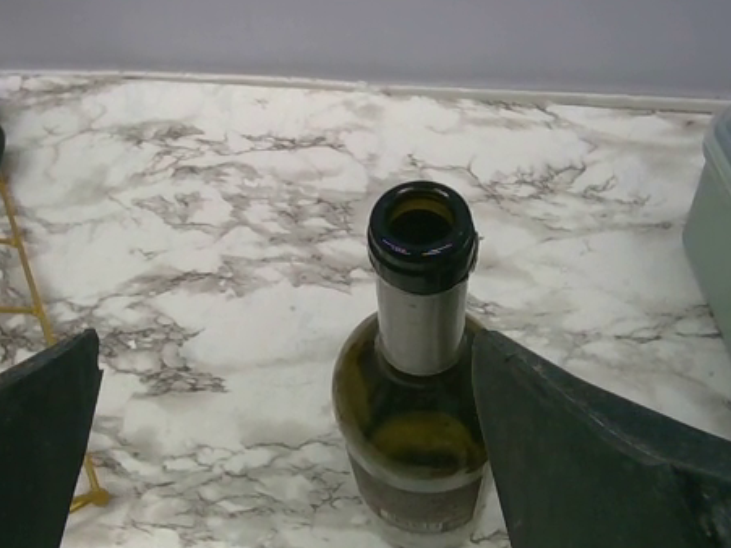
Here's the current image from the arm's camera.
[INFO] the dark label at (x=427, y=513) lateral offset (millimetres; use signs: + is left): -58
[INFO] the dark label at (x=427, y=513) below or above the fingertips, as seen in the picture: below
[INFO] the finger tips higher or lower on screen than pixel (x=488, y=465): higher
